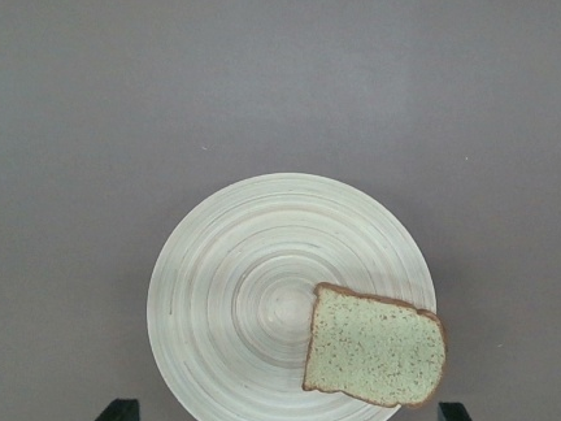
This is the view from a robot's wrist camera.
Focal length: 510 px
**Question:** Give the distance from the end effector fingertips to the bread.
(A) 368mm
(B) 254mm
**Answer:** A

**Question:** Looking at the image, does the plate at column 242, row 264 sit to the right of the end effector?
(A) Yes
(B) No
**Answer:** B

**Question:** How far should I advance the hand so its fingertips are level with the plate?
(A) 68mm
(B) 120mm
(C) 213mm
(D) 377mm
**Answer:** D

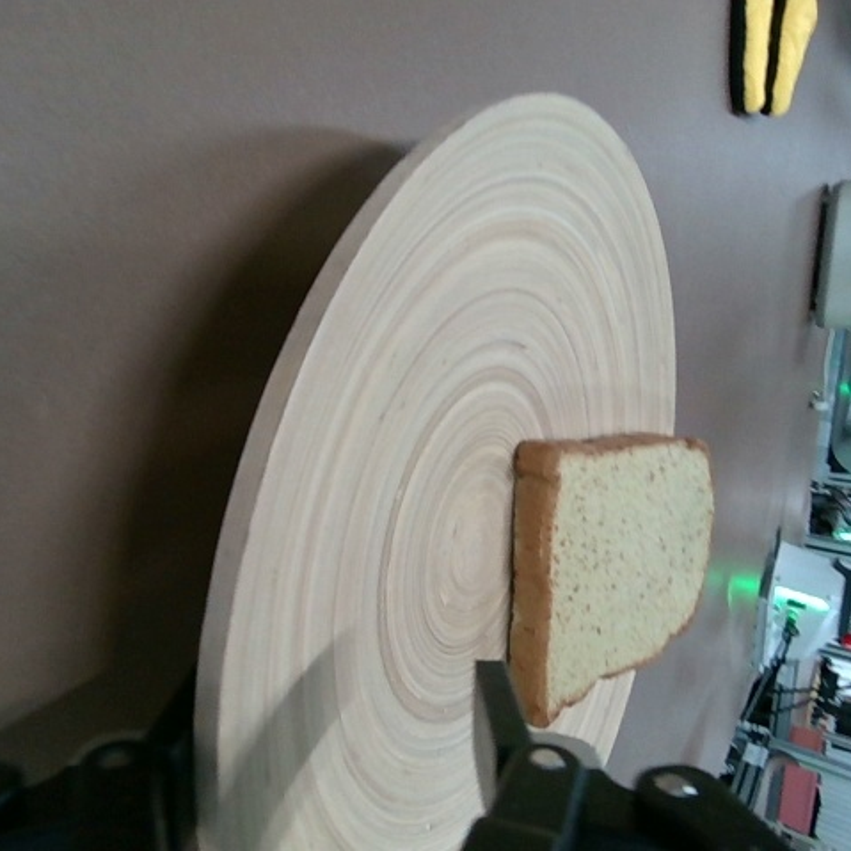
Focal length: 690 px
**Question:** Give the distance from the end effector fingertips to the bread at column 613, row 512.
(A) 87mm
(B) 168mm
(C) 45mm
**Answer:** B

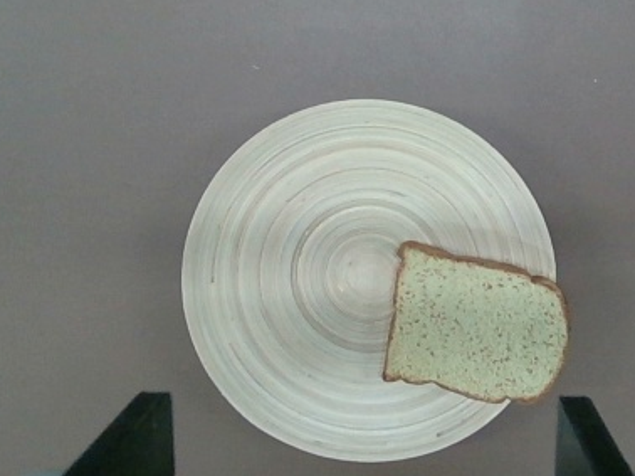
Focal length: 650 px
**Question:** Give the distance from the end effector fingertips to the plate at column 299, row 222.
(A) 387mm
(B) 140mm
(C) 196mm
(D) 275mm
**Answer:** A

